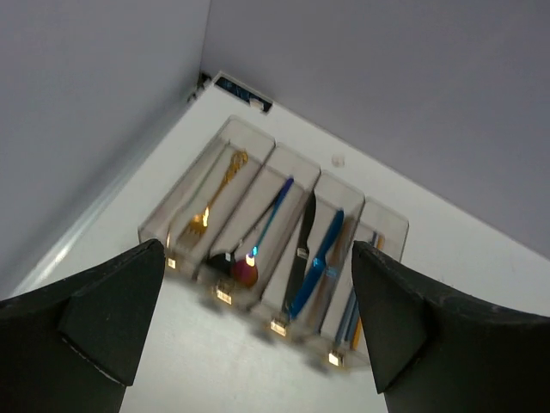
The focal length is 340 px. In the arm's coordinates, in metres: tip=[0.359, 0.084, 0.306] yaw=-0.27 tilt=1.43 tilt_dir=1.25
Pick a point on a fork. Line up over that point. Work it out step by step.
Fork: at (195, 228)
Where the gripper would land: (180, 348)
Offset right in the picture ≈ -0.002 m
Offset up in the picture ≈ 0.154 m
Picture right, in the arm's axes = (cos(yaw), sin(yaw)) = (cos(-0.27), sin(-0.27)) = (0.964, -0.267)
Picture up, in the arm's axes = (-sin(yaw), cos(yaw)) = (0.267, 0.964)
Move = offset right × picture right + offset up × picture up = -0.002 × (0.964, -0.267) + 0.154 × (0.267, 0.964) = (0.039, 0.149) m
Target = tip + move = (0.359, 0.084) + (0.039, 0.149) = (0.398, 0.233) m
Distance to move = √(0.039² + 0.149²) = 0.154 m
Lined up to begin with (within 0.02 m)? 0.154 ≥ 0.02, so no
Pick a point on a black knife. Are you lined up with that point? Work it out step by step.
Black knife: at (295, 283)
Where the gripper would land: (180, 348)
Offset right in the picture ≈ 0.143 m
Offset up in the picture ≈ 0.091 m
Picture right, in the arm's axes = (cos(yaw), sin(yaw)) = (cos(-0.27), sin(-0.27)) = (0.964, -0.267)
Picture up, in the arm's axes = (-sin(yaw), cos(yaw)) = (0.267, 0.964)
Move = offset right × picture right + offset up × picture up = 0.143 × (0.964, -0.267) + 0.091 × (0.267, 0.964) = (0.162, 0.050) m
Target = tip + move = (0.359, 0.084) + (0.162, 0.050) = (0.521, 0.134) m
Distance to move = √(0.162² + 0.050²) = 0.170 m
Lined up (within 0.02 m)? 0.170 ≥ 0.02, so no
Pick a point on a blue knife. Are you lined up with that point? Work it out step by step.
Blue knife: at (314, 274)
Where the gripper would land: (180, 348)
Offset right in the picture ≈ 0.170 m
Offset up in the picture ≈ 0.105 m
Picture right, in the arm's axes = (cos(yaw), sin(yaw)) = (cos(-0.27), sin(-0.27)) = (0.964, -0.267)
Picture up, in the arm's axes = (-sin(yaw), cos(yaw)) = (0.267, 0.964)
Move = offset right × picture right + offset up × picture up = 0.170 × (0.964, -0.267) + 0.105 × (0.267, 0.964) = (0.192, 0.056) m
Target = tip + move = (0.359, 0.084) + (0.192, 0.056) = (0.551, 0.140) m
Distance to move = √(0.192² + 0.056²) = 0.200 m
Lined up (within 0.02 m)? 0.200 ≥ 0.02, so no
